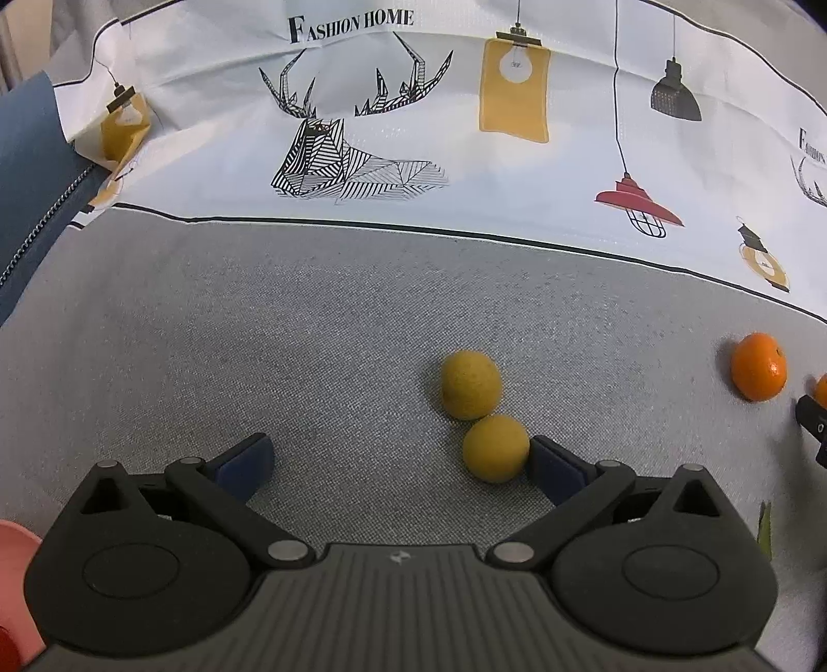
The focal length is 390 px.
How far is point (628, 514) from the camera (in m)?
0.080
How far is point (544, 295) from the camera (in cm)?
19.2
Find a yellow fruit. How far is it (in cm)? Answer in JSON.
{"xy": [495, 447], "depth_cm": 13.6}
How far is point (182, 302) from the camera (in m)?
0.190
